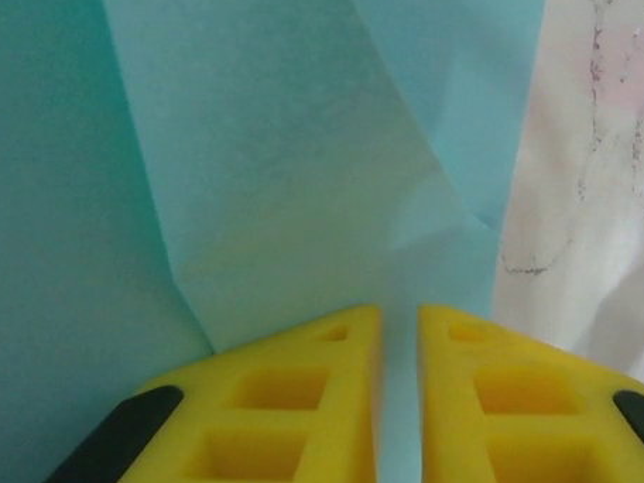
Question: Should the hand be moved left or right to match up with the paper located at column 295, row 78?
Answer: left

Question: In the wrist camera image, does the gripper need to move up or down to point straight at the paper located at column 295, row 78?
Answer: up

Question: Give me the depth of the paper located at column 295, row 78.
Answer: roughly 6.9 cm

